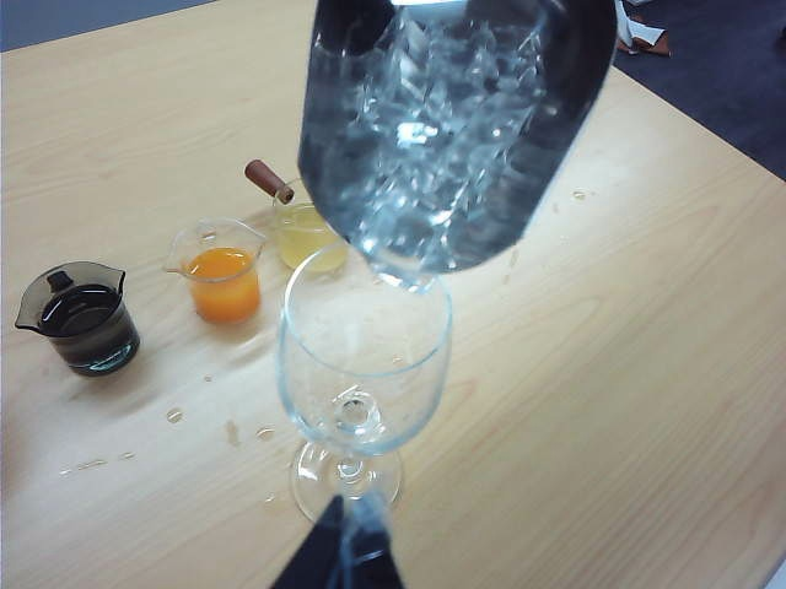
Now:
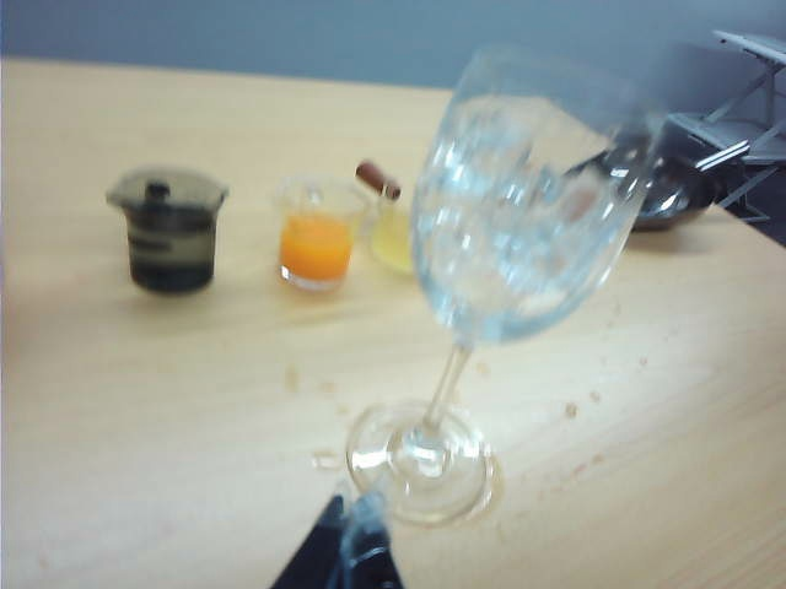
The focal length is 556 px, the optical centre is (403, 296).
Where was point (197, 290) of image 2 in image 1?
[130, 357]
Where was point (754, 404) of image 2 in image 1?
[629, 330]
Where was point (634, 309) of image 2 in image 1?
[529, 251]
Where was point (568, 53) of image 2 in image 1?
out of view
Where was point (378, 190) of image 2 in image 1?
[271, 195]
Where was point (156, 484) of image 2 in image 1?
[149, 565]
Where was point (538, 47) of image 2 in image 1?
out of view
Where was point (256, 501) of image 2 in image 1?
[227, 556]
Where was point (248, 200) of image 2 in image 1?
[150, 228]
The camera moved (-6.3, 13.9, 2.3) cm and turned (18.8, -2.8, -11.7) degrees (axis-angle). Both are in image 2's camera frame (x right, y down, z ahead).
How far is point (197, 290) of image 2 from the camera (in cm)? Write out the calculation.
Match in image 1: (130, 357)
Lens distortion: small
With the camera's turn undone = (130, 357) rotated by (-18.8, 2.8, 11.7) degrees = (117, 490)
Parallax in y = 490 − 290 = 200 px
Pixels from centre = 490 − 296 = 194 px
Depth = (focal length × move down − pixels from centre × move ahead) ÷ parallax = (556 × 13.9 − 194 × 2.3) ÷ 200 = (7728.4 − 446.2) ÷ 200 = 7282.2 ÷ 200 = 36.4 cm
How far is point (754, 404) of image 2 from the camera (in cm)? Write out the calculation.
Match in image 1: (629, 330)
Lens distortion: small
With the camera's turn undone = (629, 330) rotated by (-18.8, 2.8, 11.7) degrees = (652, 582)
Parallax in y = 582 − 404 = 178 px
Pixels from centre = 582 − 296 = 286 px
Depth = (focal length × move down − pixels from centre × move ahead) ÷ parallax = (556 × 13.9 − 286 × 2.3) ÷ 178 = (7728.4 − 657.8) ÷ 178 = 7070.6 ÷ 178 = 39.7 cm
